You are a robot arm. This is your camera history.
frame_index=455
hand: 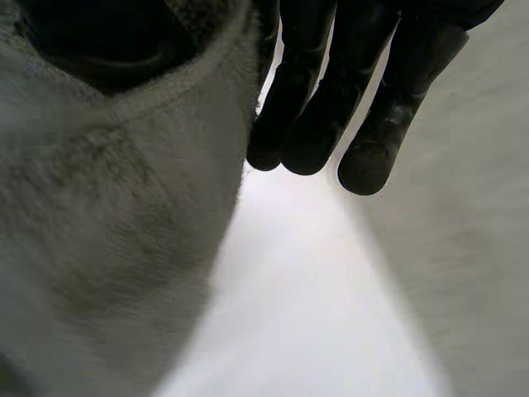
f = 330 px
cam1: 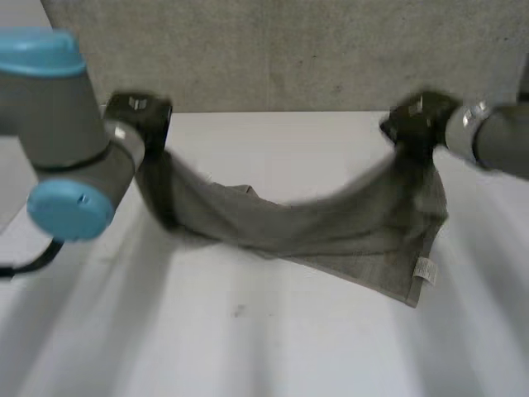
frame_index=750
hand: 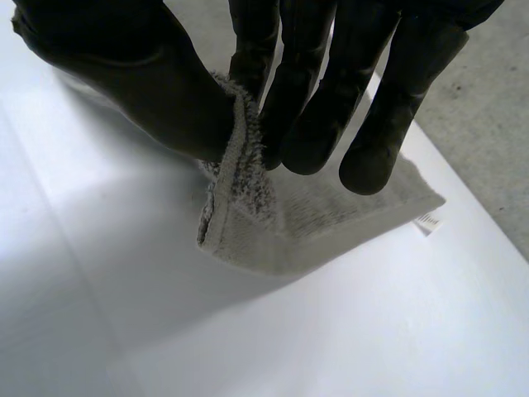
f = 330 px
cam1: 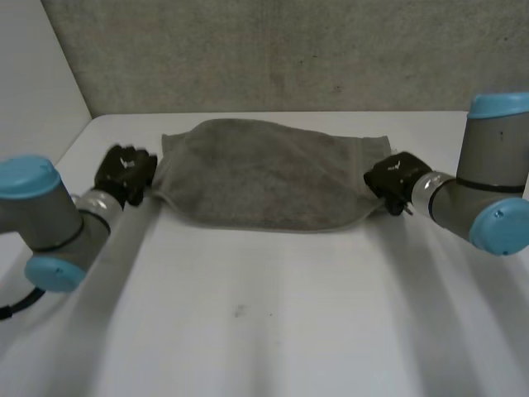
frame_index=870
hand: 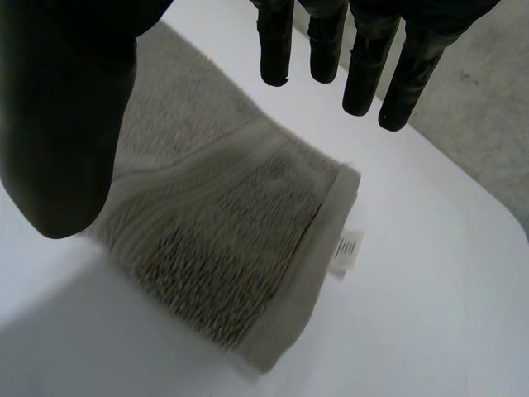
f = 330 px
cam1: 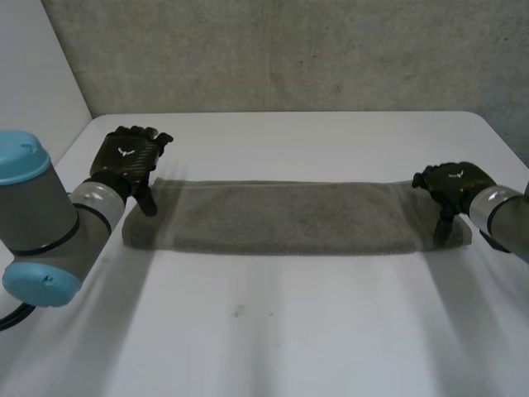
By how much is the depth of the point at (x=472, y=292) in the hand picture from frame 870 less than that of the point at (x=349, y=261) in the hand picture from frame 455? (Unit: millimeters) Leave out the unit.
205
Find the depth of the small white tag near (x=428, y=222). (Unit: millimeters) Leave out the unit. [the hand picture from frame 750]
357
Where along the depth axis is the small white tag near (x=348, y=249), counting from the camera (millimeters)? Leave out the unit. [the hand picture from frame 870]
248
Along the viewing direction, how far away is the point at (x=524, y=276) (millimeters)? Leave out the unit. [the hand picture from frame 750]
451
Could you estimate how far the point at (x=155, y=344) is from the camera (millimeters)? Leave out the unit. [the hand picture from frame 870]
140
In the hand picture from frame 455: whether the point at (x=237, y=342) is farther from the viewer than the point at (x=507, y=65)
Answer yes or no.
no
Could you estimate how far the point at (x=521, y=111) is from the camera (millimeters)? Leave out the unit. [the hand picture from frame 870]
489
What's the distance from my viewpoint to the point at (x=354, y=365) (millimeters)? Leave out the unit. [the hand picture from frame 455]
405
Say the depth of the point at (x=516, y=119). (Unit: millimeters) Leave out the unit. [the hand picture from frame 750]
451
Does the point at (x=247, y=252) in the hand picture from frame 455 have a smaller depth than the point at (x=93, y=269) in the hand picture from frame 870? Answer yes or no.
no
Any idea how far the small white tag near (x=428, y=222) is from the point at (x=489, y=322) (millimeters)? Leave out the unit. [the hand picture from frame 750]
112
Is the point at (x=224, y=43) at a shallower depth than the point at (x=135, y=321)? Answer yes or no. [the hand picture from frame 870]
no
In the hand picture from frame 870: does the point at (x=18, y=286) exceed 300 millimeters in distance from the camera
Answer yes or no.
no
